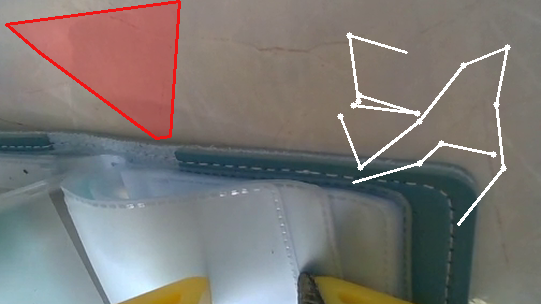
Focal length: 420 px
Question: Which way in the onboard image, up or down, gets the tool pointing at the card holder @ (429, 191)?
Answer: Direction: up.

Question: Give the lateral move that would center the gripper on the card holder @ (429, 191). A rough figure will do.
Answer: My estimate is 3 cm to the right.

